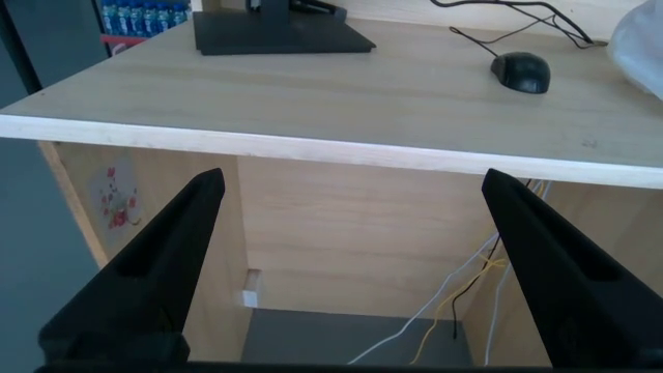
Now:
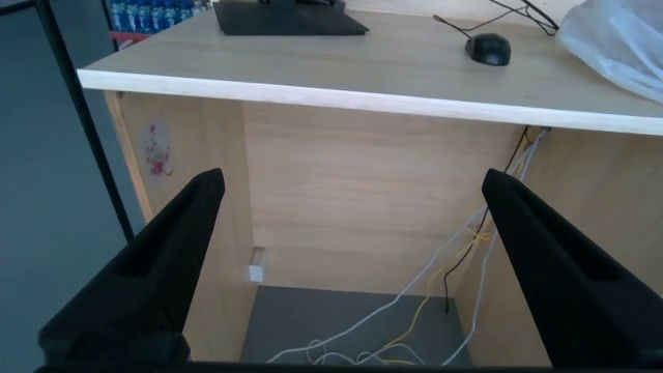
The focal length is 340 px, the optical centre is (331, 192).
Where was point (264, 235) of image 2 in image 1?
[259, 258]
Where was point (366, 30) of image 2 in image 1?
[372, 46]
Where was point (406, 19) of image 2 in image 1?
[416, 30]
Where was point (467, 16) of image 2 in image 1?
[487, 25]
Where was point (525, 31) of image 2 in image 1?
[551, 43]
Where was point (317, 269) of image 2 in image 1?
[317, 292]
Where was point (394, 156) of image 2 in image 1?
[400, 177]
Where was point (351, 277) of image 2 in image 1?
[353, 299]
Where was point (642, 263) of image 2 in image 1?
out of view
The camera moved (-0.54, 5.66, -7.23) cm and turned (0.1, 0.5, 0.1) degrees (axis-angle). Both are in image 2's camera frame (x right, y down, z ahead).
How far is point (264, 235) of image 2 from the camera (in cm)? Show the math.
Match in image 1: (259, 258)
Lens distortion: small
Without the rotation = (259, 258) rotated by (-0.1, -0.5, -0.1) degrees = (256, 259)
Shift in y = 259 - 235 = 24 px
Pixels from centre = 259 - 192 = 67 px
Depth = (focal length * move down - pixels from centre * move ahead) / shift = (340 * 5.66 - 67 * (-7.23)) / 24 = (1924.4 - (-484.41)) / 24 = 2408.81 / 24 = 100.4 cm
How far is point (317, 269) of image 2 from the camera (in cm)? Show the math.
Match in image 1: (317, 292)
Lens distortion: small
Without the rotation = (317, 292) rotated by (-0.1, -0.5, -0.1) degrees = (314, 293)
Shift in y = 293 - 269 = 24 px
Pixels from centre = 293 - 192 = 101 px
Depth = (focal length * move down - pixels from centre * move ahead) / shift = (340 * 5.66 - 101 * (-7.23)) / 24 = (1924.4 - (-730.23)) / 24 = 2654.63 / 24 = 110.6 cm
